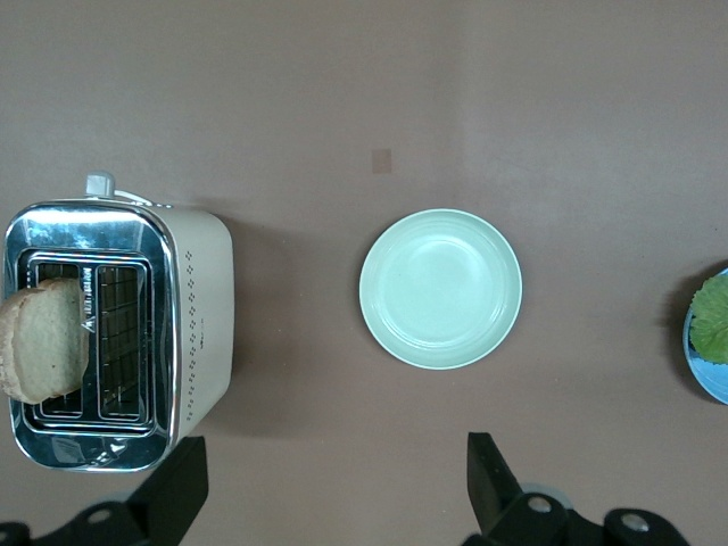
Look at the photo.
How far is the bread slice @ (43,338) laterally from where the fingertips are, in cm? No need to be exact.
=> Should be 26 cm to the left.
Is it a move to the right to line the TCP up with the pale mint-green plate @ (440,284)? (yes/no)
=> Yes
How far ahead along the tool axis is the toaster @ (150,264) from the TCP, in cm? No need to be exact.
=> The toaster @ (150,264) is 22 cm ahead.
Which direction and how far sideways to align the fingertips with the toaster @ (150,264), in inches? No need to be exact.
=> Something like 7 in to the left.
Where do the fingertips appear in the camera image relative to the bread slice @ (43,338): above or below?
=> In the camera image, the fingertips are below the bread slice @ (43,338).
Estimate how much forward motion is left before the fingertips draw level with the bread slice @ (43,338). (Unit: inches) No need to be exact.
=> 8 in from the fingertips.
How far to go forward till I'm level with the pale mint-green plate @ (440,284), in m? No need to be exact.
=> Still 0.39 m.
